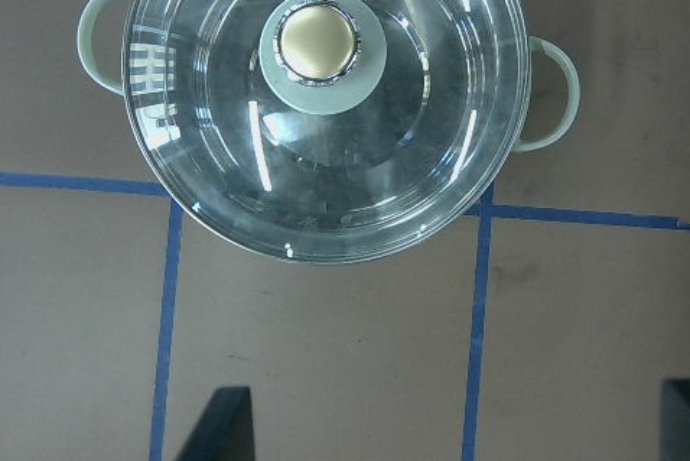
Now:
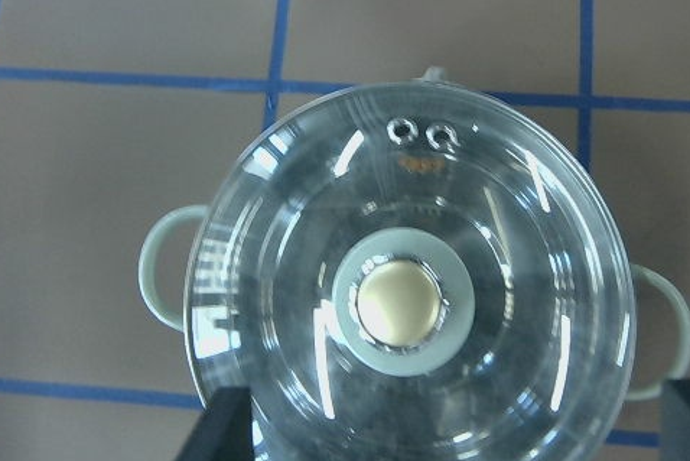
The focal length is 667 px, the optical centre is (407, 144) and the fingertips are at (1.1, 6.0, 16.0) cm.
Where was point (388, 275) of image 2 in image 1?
[308, 16]
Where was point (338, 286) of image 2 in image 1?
[264, 38]
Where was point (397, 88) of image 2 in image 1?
out of view
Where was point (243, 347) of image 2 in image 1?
[176, 103]
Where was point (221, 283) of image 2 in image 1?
[156, 42]
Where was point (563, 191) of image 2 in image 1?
out of view
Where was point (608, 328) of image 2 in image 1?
[506, 84]
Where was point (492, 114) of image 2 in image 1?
out of view
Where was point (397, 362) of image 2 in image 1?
[318, 97]
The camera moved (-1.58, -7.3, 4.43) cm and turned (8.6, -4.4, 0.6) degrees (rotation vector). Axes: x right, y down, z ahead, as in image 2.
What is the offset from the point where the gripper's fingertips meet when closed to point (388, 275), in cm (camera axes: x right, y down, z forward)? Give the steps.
Match in image 1: (308, 16)
Lens distortion: small
Corrected for the turn = (308, 16) rotated by (-8.6, 4.4, -0.6) degrees = (360, 119)
Shift in y = 119 − 275 = -156 px
Pixels from centre = 119 − 144 = -25 px
Depth = (focal length × move down − pixels from centre × move ahead) ÷ shift = (667 × (-7.3) − (-25) × 4.43) ÷ (-156) = (-4869.1 − (-110.75)) ÷ (-156) = -4758.35 ÷ (-156) = 30.5 cm
Right of the camera = (x − centre x) × depth ÷ focal length = (388 − 407) × 30.5 ÷ 667 = -0.9 cm
Down from the camera = (y − centre y) × depth ÷ focal length = (275 − 144) × 30.5 ÷ 667 = 6.0 cm
Offset = (right, down, depth) − fingertips = (-0.9, 6.0, 30.5) − (1.1, 6.0, 16.0) = (-2.0, 0.0, 14.5) cm
Between the fingers? no
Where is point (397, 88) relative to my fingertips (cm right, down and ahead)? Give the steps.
Match in image 1: out of view, so can't triangulate
Depth ≈ 38.9 cm
Right of the camera = (x − centre x) × depth ÷ focal length = (397 − 407) × 38.9 ÷ 667 = -0.6 cm
Down from the camera = (y − centre y) × depth ÷ focal length = (88 − 144) × 38.9 ÷ 667 = -3.3 cm
Offset = (right, down, depth) − fingertips = (-0.6, -3.3, 38.9) − (1.1, 6.0, 16.0) = (-1.7, -9.3, 22.9) cm
Between the fingers? no
